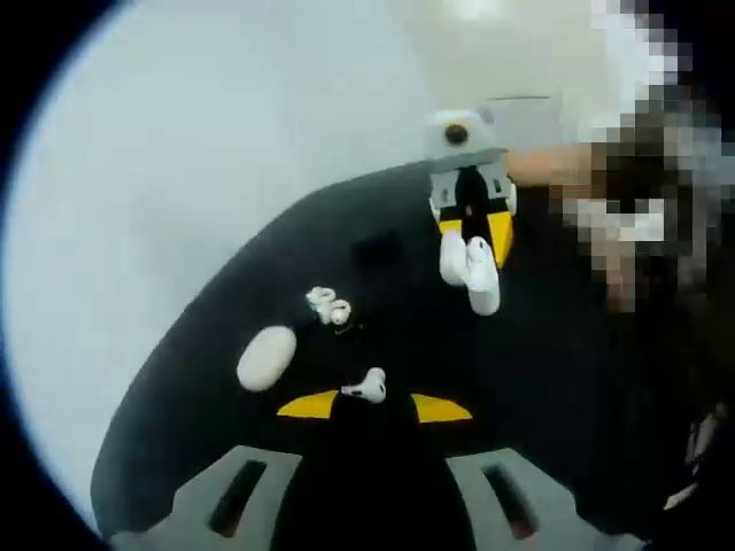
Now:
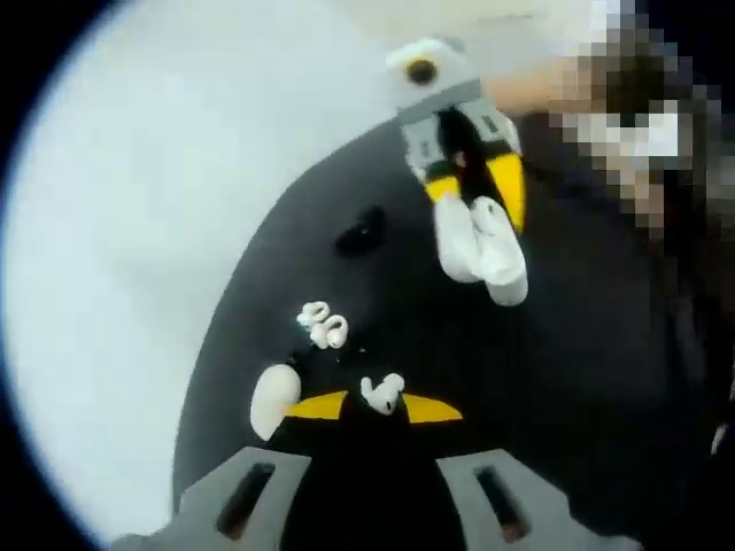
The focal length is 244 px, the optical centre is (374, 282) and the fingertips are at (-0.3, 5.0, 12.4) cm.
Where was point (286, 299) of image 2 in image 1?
[295, 280]
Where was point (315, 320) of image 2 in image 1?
[322, 300]
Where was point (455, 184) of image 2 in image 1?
[460, 225]
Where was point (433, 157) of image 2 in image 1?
[449, 203]
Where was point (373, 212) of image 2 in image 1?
[388, 234]
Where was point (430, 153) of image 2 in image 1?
[447, 199]
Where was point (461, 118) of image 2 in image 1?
[477, 177]
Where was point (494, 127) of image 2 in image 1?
[499, 189]
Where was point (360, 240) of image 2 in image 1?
[373, 251]
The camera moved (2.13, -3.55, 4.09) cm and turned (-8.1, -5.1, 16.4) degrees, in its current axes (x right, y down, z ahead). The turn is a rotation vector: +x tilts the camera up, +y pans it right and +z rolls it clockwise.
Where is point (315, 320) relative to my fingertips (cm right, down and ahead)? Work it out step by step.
Match in image 1: (322, 300)
Lens distortion: small
With the camera's turn undone = (322, 300) rotated by (8.1, 5.1, -16.4) degrees = (346, 277)
Parallax in y = 277 - 320 = -43 px
Pixels from centre = 277 - 282 = -5 px
Depth = (focal length * move down - pixels from centre * move ahead) / parallax = (244 * (-3.55) - (-5) * 4.09) / (-43) = (-866.2 - (-20.45)) / (-43) = -845.75 / (-43) = 19.7 cm
Right of the camera ~ -5.0 cm
Down from the camera ~ 3.2 cm
Offset = (right, down, depth) - fingertips = (-5.0, 3.2, 19.7) - (-0.3, 5.0, 12.4) = (-4.7, -1.8, 7.3) cm
Between the fingers? no
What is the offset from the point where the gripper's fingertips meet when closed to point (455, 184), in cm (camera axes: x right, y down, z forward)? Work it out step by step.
Match in image 1: (460, 225)
Lens distortion: too large to triangulate
Depth by eye ~ 14.1 cm
Right of the camera ~ 5.2 cm
Down from the camera ~ -6.3 cm
Offset = (right, down, depth) - fingertips = (5.2, -6.3, 14.1) - (-0.3, 5.0, 12.4) = (5.5, -11.3, 1.7) cm
Between the fingers? no
